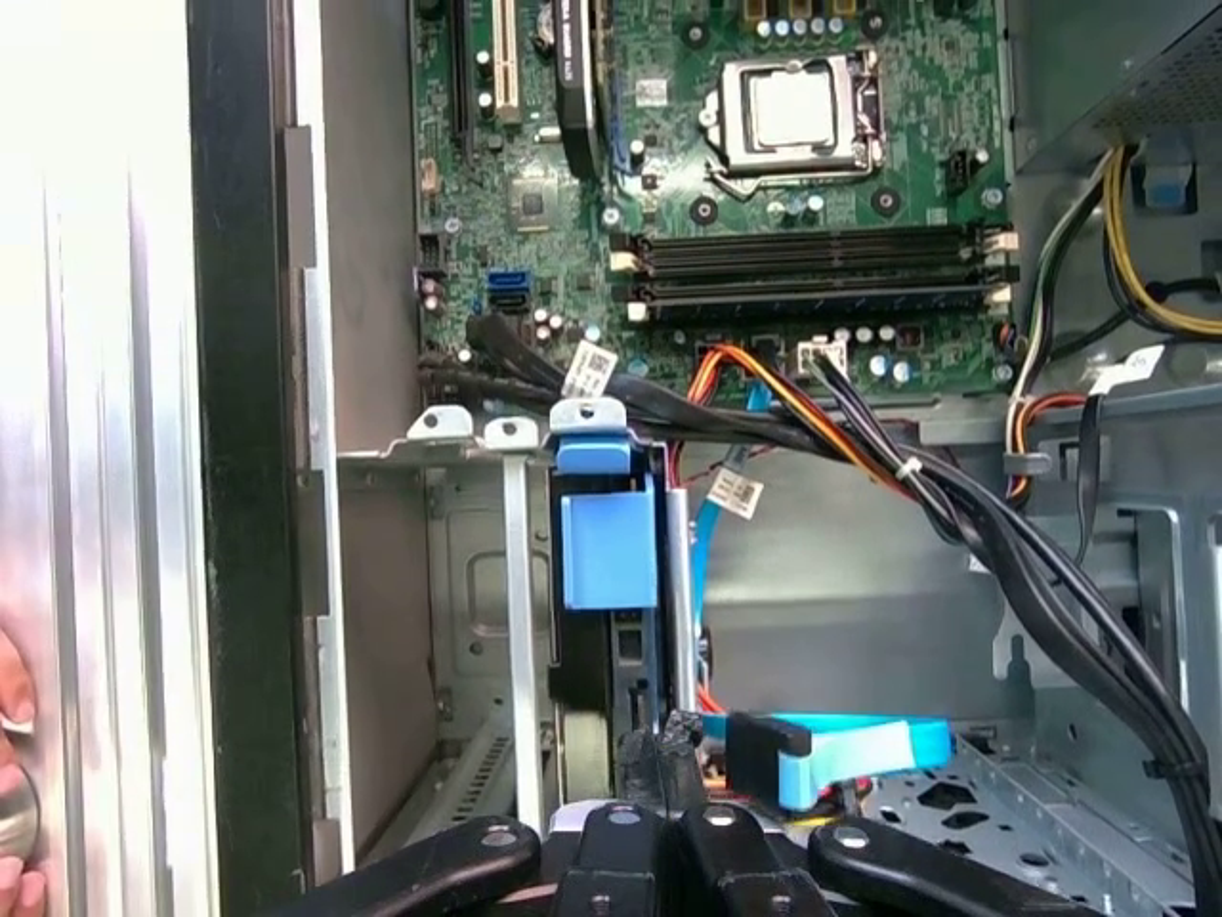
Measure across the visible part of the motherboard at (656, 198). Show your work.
True size ≈ 24.4 cm
Edge pixels: (419, 198), (1007, 198)
Size in pixels = 1007 − 419 = 588 px
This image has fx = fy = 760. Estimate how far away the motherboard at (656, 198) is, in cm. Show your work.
Distance from the camera = focal length × true size / size in pixels = 760 × 24.4 / 588 = 31.5 cm
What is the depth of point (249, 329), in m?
0.159
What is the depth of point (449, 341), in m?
0.316
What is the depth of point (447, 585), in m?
0.327
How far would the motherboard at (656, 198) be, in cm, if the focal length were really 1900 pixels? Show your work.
Distance from the camera = focal length × true size / size in pixels = 1900 × 24.4 / 588 = 78.8 cm
